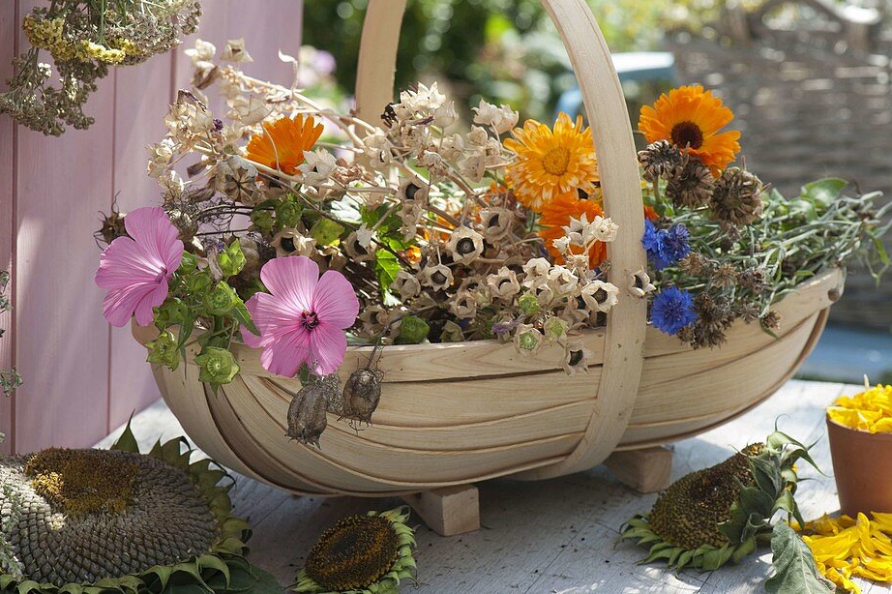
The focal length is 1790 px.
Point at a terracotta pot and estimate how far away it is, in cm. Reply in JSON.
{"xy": [878, 467], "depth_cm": 113.9}
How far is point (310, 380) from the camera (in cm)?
101.1
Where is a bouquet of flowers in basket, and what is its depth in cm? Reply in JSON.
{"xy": [447, 225], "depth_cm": 116.3}
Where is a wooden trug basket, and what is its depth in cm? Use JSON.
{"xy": [491, 378], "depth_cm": 107.6}
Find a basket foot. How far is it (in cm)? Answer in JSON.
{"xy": [449, 509], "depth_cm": 113.1}
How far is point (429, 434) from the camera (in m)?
1.073
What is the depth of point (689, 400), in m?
1.160
